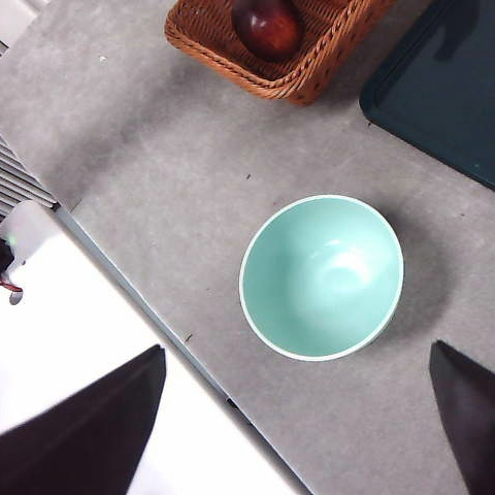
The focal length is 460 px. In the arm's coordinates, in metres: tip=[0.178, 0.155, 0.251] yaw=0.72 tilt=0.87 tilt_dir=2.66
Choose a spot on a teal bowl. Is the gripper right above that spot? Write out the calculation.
Teal bowl: at (321, 276)
Where the gripper would land: (429, 420)
Offset right in the picture ≈ -0.071 m
Offset up in the picture ≈ 0.109 m
Picture right, in the arm's axes = (cos(yaw), sin(yaw)) = (cos(0.72), sin(0.72)) = (0.752, 0.659)
Picture up, in the arm's axes = (-sin(yaw), cos(yaw)) = (-0.659, 0.752)
Move = offset right * picture right + offset up * picture up = -0.071 * (0.752, 0.659) + 0.109 * (-0.659, 0.752) = (-0.125, 0.035) m
Target = tip + move = (0.178, 0.155) + (-0.125, 0.035) = (0.053, 0.190) m
Length of the move = sqrt((-0.125)^2 + 0.035^2) = 0.130 m
Lined up (within 0.02 m)? 0.130 >= 0.02, so no
